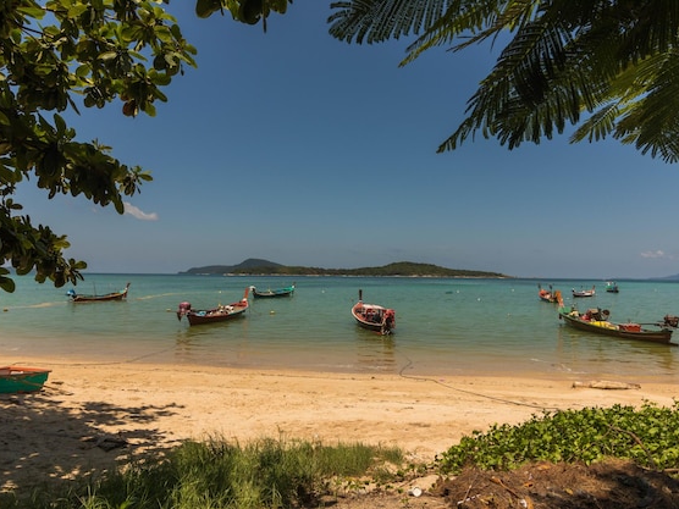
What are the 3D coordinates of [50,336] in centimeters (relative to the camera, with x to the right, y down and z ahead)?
(-1628, 463, 2438)

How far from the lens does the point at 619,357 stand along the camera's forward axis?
19013mm

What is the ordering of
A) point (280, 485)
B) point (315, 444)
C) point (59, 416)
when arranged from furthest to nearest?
1. point (59, 416)
2. point (315, 444)
3. point (280, 485)

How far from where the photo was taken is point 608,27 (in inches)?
106

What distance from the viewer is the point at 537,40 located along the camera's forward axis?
8.38 feet

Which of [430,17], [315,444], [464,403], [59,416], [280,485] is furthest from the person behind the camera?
[464,403]

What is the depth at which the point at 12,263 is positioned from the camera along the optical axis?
3.33 m

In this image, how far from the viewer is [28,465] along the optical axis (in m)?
5.54

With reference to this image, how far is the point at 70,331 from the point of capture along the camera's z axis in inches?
1034

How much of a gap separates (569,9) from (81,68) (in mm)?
3740

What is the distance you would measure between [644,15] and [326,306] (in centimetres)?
4501

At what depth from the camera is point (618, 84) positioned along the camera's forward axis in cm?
348

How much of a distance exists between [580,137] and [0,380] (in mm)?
11651

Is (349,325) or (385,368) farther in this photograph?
(349,325)

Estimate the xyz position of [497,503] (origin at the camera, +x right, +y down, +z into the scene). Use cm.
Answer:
(125, 197, 333)

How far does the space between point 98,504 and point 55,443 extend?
395 cm

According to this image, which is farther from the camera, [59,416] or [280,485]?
[59,416]

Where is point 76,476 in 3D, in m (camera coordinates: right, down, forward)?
(-3.13, 2.65, 5.13)

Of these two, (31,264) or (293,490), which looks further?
(293,490)

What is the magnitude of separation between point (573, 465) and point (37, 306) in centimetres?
5008

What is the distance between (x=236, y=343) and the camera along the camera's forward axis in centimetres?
2230

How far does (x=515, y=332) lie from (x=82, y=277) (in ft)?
87.9

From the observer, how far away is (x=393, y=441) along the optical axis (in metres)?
6.79
